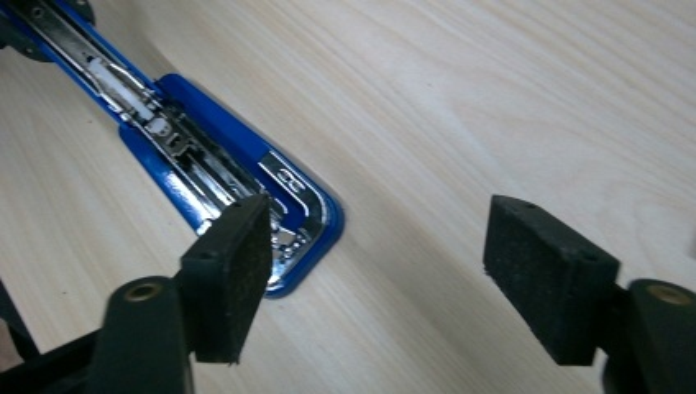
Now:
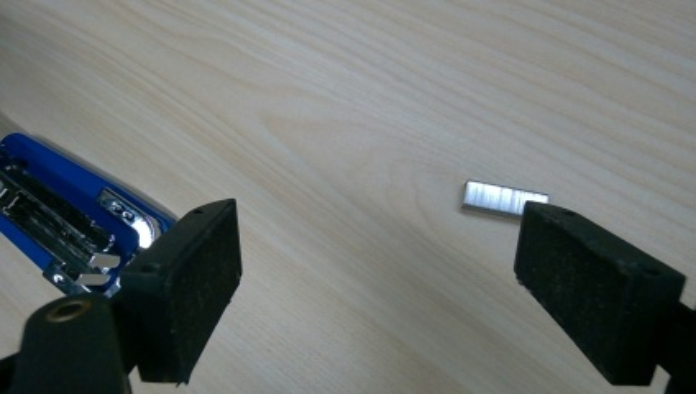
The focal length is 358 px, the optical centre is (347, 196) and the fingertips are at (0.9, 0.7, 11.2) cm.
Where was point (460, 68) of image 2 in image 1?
out of view
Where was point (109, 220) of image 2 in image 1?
[274, 188]
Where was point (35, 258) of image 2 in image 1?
[183, 210]
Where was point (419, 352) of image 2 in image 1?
out of view
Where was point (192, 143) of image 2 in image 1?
[364, 117]
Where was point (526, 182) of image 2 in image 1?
out of view
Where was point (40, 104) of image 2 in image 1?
[196, 45]
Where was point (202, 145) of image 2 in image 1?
[376, 120]
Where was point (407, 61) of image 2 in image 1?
[644, 64]
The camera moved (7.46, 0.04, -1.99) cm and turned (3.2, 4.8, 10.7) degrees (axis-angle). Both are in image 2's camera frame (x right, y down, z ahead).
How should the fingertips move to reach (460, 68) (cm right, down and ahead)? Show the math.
In image 1: out of view, so can't triangulate
Estimated depth ≈ 18.8 cm
Right of the camera = (x - centre x) * depth / focal length = (460 - 347) * 18.8 / 358 = 5.9 cm
Down from the camera = (y - centre y) * depth / focal length = (68 - 196) * 18.8 / 358 = -6.7 cm
From the fingertips = (right, down, depth) - fingertips = (5.9, -6.7, 18.8) - (0.9, 0.7, 11.2) = (5.0, -7.4, 7.6) cm
Between the fingers? no
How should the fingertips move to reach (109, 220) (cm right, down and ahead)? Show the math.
In image 1: (274, 188)
Lens distortion: small
With the camera's turn undone = (274, 188) rotated by (-3.2, -4.8, -10.7) degrees = (244, 225)
Disparity in x = 244 - 109 = 135 px
Pixels from centre = 244 - 347 = -103 px
Depth = (focal length * move right - pixels from centre * move ahead) / disparity = (358 * 7.46 - (-103) * (-1.99)) / 135 = (2670.68 - 204.97) / 135 = 2465.71 / 135 = 18.3 cm
Right of the camera = (x - centre x) * depth / focal length = (109 - 347) * 18.3 / 358 = -12.2 cm
Down from the camera = (y - centre y) * depth / focal length = (220 - 196) * 18.3 / 358 = 1.2 cm
From the fingertips = (right, down, depth) - fingertips = (-12.2, 1.2, 18.3) - (0.9, 0.7, 11.2) = (-13.1, 0.5, 7.1) cm
Between the fingers? no
